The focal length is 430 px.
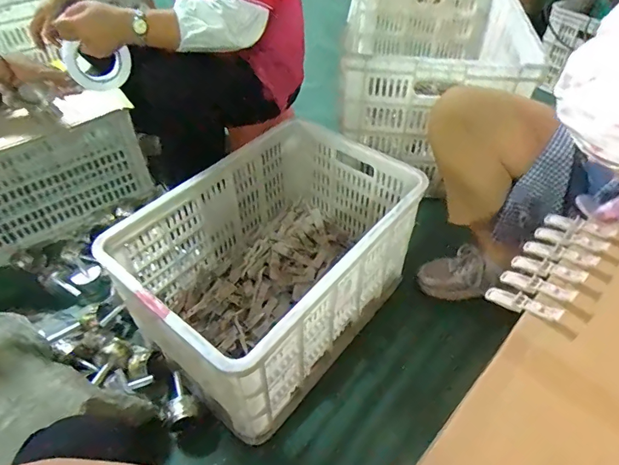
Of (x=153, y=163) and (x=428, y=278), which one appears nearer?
(x=428, y=278)

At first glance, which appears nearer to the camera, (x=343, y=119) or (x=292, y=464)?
(x=292, y=464)

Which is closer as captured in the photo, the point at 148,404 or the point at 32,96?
the point at 148,404

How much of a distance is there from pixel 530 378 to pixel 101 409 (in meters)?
0.663

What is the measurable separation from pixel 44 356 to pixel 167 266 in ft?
0.897

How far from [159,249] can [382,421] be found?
564 mm

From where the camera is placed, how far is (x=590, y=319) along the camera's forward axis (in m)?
0.567

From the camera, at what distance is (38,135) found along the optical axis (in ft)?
3.500

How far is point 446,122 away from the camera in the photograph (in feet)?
2.715

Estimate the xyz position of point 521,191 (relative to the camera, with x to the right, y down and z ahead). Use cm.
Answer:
(43.4, -8.3, 87.4)

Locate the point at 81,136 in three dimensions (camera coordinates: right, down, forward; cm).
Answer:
(-61.5, -25.8, 115.4)

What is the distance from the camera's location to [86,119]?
3.593 ft

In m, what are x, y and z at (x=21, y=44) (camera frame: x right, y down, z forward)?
(-0.901, -0.589, 1.339)

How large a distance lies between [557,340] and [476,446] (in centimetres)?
19.2

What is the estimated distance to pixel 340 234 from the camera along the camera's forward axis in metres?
1.105

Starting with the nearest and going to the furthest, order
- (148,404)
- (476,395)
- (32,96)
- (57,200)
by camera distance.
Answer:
(476,395)
(148,404)
(32,96)
(57,200)

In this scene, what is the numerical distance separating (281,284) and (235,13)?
584mm

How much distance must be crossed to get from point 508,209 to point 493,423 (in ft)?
1.778

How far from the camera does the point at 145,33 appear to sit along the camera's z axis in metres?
0.846

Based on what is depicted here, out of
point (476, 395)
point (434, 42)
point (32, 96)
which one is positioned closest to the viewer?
point (476, 395)

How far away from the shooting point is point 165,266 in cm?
90.1

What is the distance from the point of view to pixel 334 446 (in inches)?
32.16

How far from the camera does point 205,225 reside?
925mm
